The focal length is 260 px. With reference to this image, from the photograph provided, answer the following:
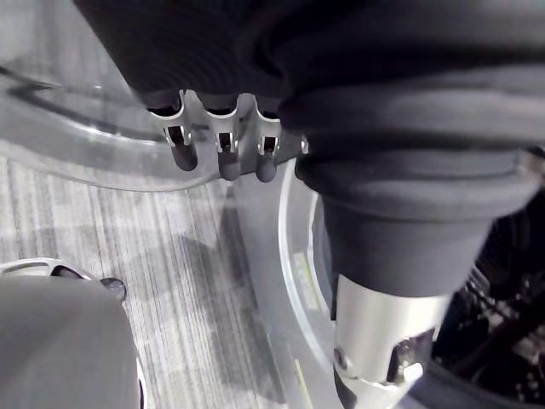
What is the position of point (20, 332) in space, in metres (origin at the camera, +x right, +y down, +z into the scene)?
(-0.138, 0.064, 0.136)

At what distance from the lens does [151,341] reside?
54.2 cm

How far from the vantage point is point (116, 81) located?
0.17 m

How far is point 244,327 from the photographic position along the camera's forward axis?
24.35 inches

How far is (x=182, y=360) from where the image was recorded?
0.56 metres

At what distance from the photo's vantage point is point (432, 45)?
0.04 m

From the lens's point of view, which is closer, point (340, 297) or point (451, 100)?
point (451, 100)

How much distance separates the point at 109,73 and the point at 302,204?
0.28m

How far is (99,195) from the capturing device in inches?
22.22

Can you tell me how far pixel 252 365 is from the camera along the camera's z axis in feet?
1.98

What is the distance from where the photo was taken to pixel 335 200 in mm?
61

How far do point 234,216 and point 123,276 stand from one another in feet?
0.92

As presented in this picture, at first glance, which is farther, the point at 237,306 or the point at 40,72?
the point at 237,306

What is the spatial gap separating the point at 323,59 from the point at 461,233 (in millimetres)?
46

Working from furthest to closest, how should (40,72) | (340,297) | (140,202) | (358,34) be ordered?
(140,202) → (40,72) → (340,297) → (358,34)

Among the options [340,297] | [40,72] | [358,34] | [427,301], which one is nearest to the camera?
[358,34]

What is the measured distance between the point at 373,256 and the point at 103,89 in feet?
0.68

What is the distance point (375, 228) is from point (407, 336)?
49mm

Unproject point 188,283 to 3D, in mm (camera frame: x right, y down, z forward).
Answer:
(-207, 162, 596)

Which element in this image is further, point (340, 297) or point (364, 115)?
point (340, 297)

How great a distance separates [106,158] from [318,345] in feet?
1.25

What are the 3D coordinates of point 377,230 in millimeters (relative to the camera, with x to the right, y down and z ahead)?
(24, 4, 61)

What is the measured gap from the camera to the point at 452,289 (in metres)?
0.06
